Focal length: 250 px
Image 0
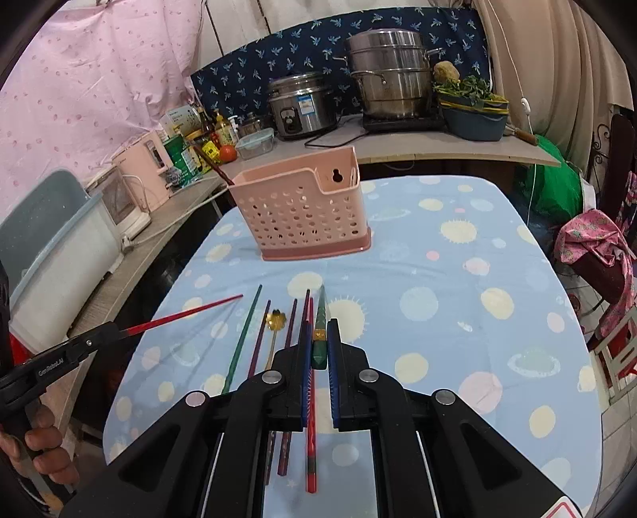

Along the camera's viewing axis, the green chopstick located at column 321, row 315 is 30 cm out.
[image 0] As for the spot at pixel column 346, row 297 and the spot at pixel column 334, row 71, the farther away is the spot at pixel column 334, row 71.
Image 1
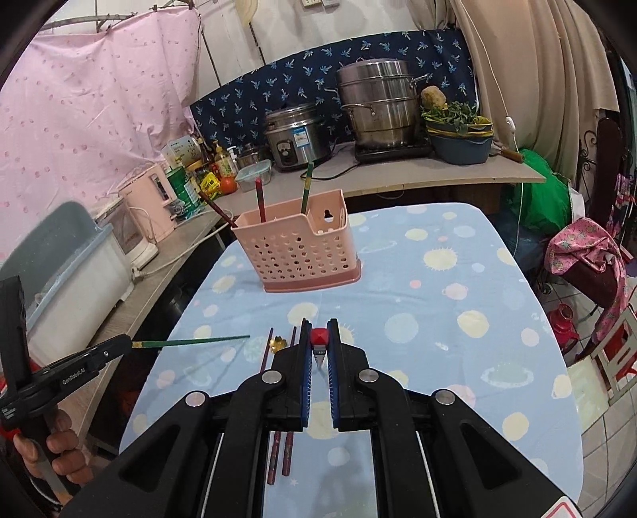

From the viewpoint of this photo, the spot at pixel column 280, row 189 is 82 cm away.
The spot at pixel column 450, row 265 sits 38 cm from the camera.
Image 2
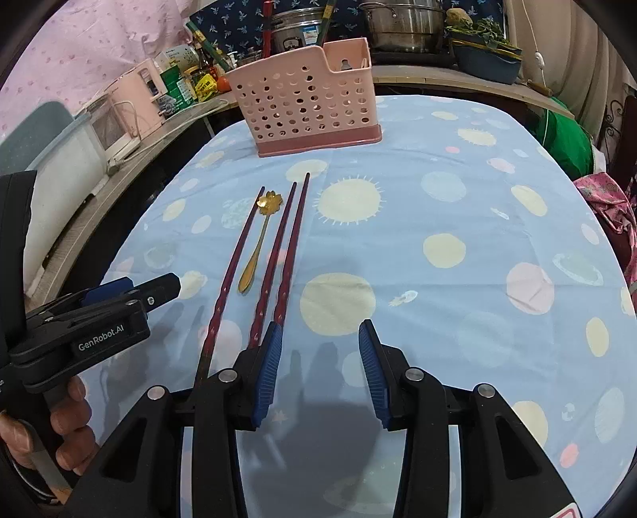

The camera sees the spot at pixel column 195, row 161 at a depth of 42 cm.
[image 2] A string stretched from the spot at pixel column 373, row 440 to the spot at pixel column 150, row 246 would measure 33 cm.
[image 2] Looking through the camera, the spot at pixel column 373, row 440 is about 11 cm away.
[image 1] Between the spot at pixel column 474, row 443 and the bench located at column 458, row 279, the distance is 36 cm.
